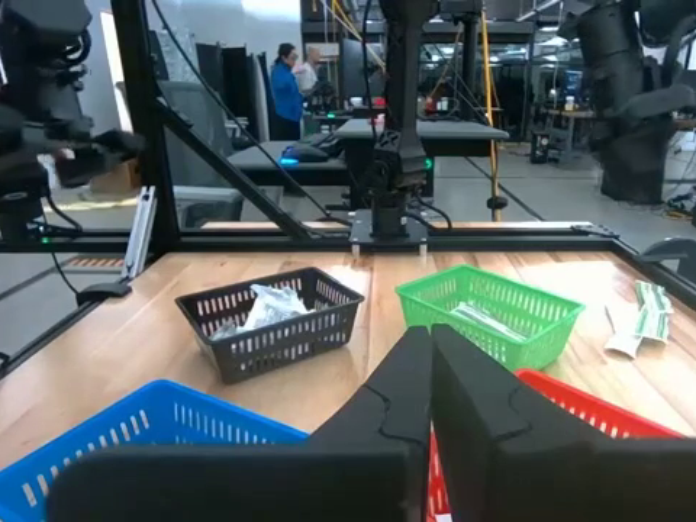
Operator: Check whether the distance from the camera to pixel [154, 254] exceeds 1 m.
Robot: no
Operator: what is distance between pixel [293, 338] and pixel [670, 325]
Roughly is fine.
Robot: Estimated: 0.42 m.
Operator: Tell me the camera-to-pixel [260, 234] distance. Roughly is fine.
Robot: 0.83 m from the camera.
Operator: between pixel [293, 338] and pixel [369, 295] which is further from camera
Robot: Pixel [369, 295] is further away.
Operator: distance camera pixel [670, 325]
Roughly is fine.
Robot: Around 0.50 m.
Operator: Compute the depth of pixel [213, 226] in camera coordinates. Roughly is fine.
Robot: 0.88 m from the camera.
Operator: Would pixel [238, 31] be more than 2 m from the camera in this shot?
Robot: yes
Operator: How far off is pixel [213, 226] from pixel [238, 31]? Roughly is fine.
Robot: Close to 3.32 m.
